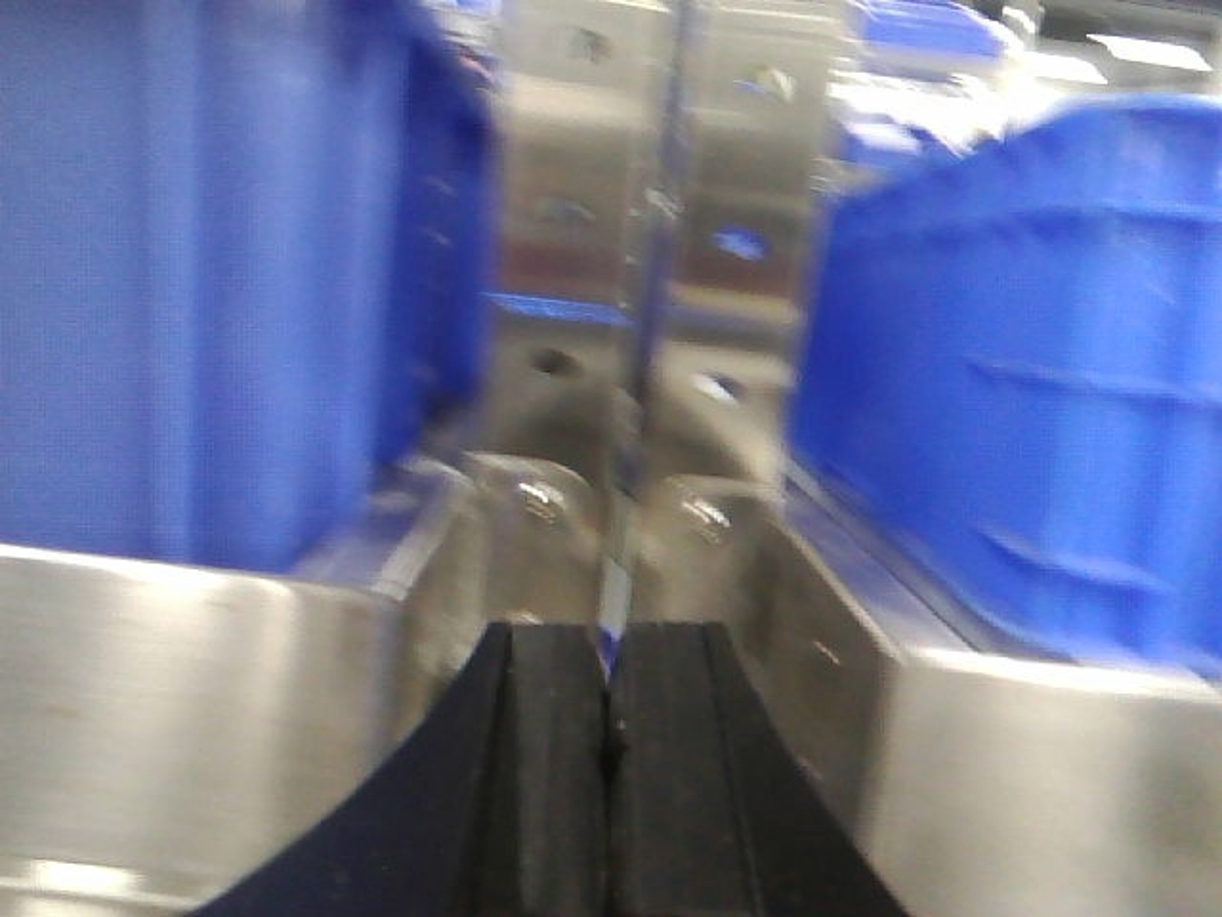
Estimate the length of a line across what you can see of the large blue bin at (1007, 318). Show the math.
True size: about 14.2 cm
Endpoints: (1007, 142), (1007, 629)
Apparent size = 629 - 142 = 487 px
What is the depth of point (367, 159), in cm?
28.8
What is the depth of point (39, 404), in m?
0.224
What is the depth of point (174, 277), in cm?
21.6
